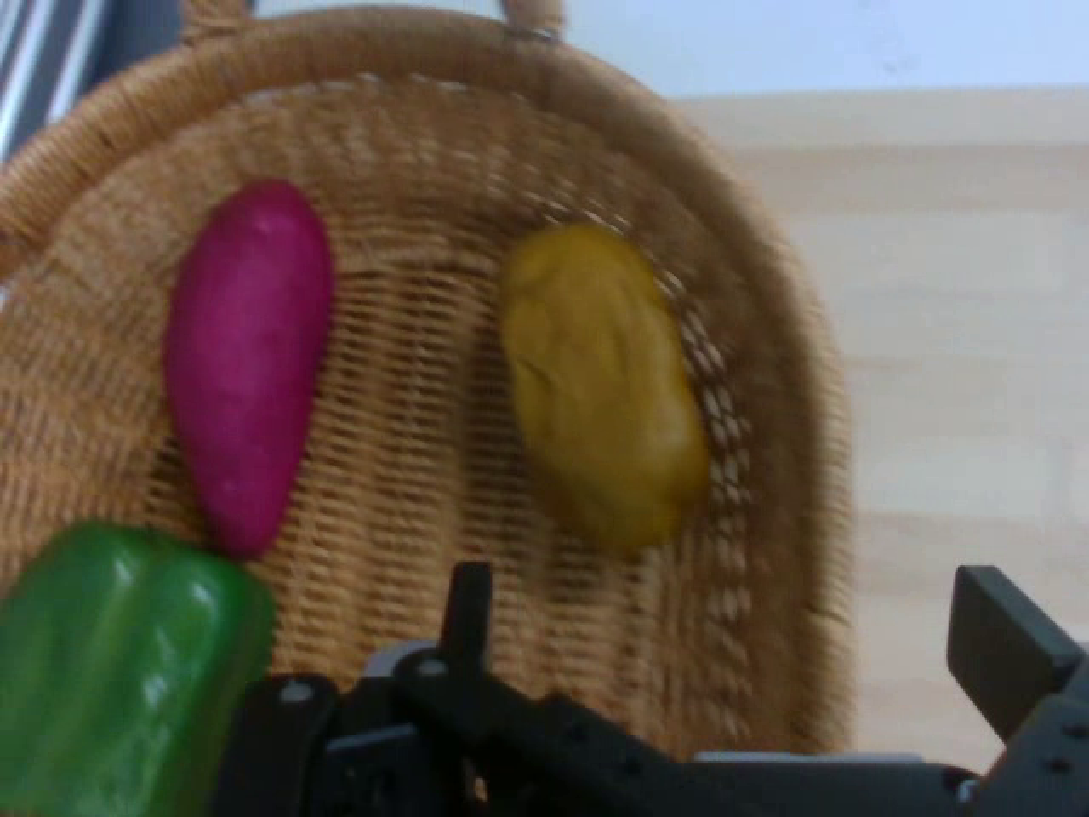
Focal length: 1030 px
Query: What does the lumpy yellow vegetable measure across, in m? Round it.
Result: Roughly 0.04 m.
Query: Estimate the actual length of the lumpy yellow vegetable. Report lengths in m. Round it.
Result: I'd put the lumpy yellow vegetable at 0.09 m.
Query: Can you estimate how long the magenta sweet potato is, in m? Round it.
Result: I make the magenta sweet potato about 0.10 m.
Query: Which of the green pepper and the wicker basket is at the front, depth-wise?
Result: The green pepper is in front.
